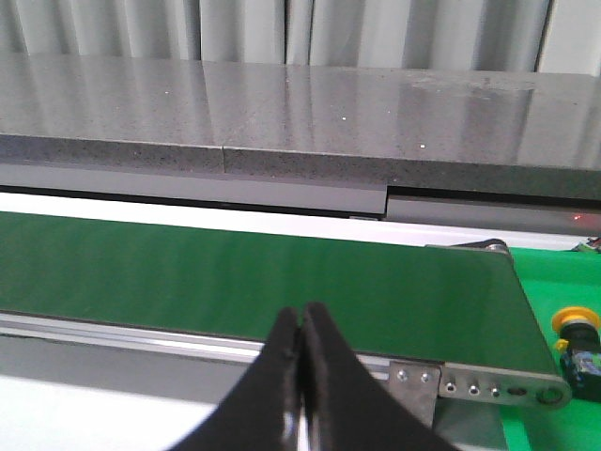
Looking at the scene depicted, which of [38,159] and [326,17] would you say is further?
[326,17]

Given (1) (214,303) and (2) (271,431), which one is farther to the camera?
(1) (214,303)

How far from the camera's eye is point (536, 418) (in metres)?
0.352

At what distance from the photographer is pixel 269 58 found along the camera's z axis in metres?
1.253

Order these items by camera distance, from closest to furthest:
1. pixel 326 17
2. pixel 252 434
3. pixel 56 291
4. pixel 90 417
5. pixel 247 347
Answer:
1. pixel 252 434
2. pixel 247 347
3. pixel 90 417
4. pixel 56 291
5. pixel 326 17

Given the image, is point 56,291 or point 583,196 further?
point 583,196

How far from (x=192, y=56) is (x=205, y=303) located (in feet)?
3.529

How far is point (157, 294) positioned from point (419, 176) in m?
0.362

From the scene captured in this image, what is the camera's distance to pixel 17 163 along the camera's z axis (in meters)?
0.677

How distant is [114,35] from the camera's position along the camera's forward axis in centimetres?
129.4

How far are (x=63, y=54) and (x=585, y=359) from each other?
52.51 inches

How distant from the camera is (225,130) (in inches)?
26.89

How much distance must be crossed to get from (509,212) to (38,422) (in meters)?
0.564

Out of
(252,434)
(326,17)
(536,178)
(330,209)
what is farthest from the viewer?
(326,17)

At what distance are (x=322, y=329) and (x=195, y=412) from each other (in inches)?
12.04

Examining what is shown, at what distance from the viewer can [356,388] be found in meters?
0.076

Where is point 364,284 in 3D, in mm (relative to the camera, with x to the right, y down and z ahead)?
(57, 59, 391)

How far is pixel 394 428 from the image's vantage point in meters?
0.064

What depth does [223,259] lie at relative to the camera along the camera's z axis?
42.2 centimetres

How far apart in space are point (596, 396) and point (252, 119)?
563 mm

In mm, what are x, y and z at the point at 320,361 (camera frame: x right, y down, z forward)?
(4, 27, 85)

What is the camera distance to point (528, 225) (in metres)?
0.615

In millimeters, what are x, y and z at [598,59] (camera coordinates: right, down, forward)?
(702, -361, 1086)
